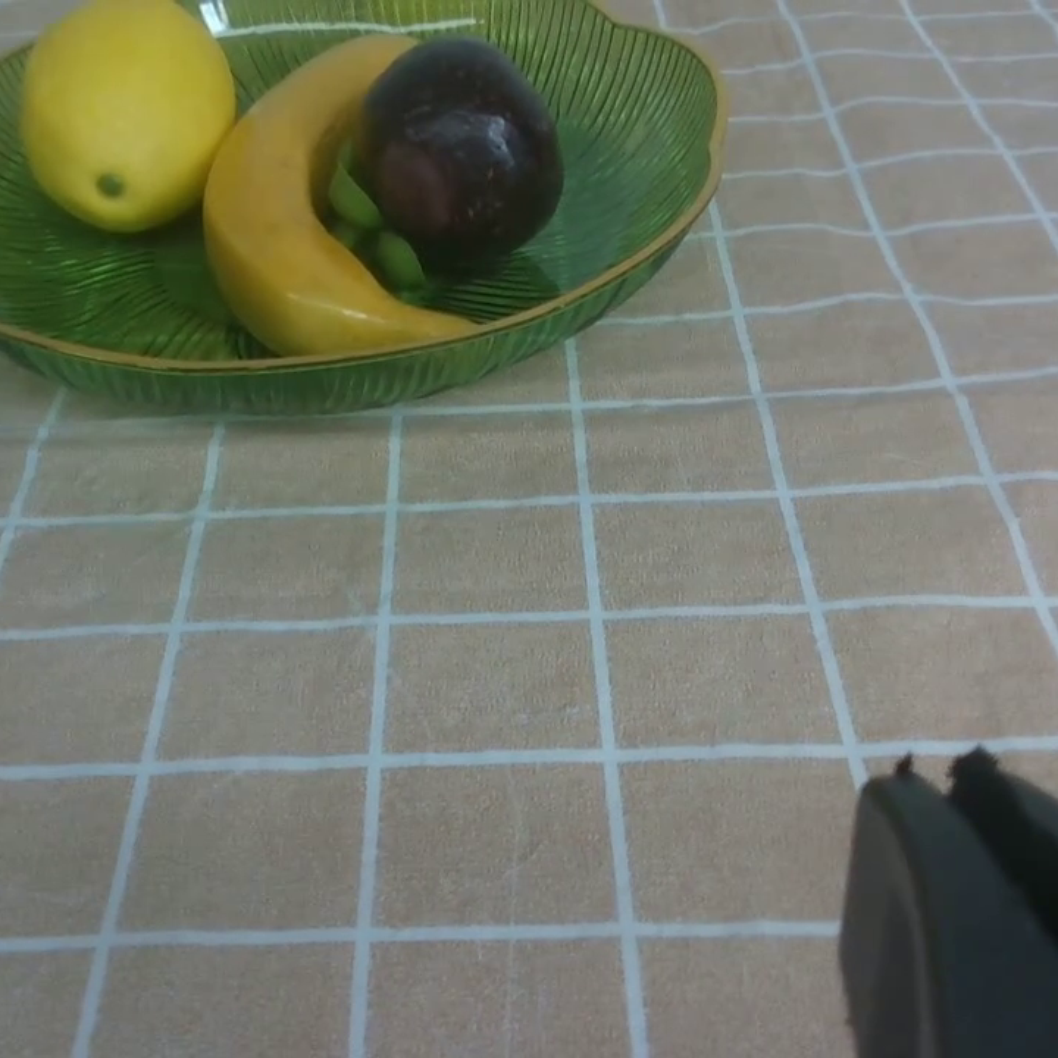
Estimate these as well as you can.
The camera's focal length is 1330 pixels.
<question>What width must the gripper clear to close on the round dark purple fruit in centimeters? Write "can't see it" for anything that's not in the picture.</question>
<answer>About 5.3 centimeters across.</answer>
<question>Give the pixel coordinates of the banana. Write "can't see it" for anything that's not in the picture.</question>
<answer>(x=274, y=237)</answer>
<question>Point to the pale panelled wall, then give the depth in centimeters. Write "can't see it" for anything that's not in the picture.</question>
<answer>can't see it</answer>
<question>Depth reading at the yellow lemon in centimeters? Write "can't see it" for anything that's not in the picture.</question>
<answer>I'd say 38.4 centimeters.</answer>
